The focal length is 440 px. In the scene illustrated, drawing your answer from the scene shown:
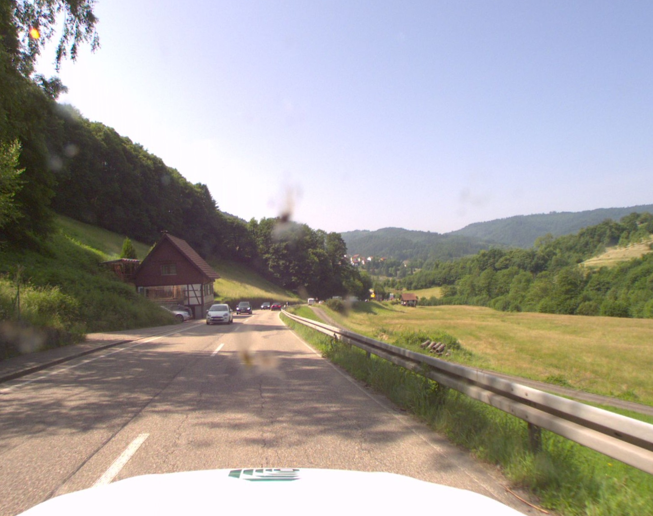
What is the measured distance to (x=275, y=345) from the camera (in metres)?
15.5

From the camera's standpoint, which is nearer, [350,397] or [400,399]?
[400,399]

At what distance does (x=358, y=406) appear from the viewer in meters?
6.46

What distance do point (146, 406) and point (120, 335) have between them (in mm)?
15171

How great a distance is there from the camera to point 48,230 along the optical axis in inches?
1159

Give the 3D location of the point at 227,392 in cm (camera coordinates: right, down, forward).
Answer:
(-177, 233, 728)

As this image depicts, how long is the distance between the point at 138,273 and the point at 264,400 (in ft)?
127

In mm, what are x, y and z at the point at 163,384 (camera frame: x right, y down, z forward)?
(-3187, 2398, 7861)

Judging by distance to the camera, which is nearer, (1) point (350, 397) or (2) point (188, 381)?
(1) point (350, 397)

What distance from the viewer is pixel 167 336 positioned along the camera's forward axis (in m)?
19.6

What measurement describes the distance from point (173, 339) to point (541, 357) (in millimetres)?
65212

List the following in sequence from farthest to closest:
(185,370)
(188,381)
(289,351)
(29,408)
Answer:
(289,351)
(185,370)
(188,381)
(29,408)

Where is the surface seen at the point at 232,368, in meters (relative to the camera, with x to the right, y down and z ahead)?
(-2.29, 2.60, 9.99)

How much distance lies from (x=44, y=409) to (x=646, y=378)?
64.3 metres

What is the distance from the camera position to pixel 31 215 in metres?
30.0

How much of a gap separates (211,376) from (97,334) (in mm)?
13215

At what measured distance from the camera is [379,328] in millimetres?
80687

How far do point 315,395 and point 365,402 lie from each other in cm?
94

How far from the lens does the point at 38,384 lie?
768cm

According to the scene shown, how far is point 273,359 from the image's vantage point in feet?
38.4

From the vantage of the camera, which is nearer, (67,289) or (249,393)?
(249,393)

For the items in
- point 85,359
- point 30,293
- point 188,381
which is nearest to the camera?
point 188,381

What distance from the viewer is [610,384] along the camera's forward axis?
53306mm
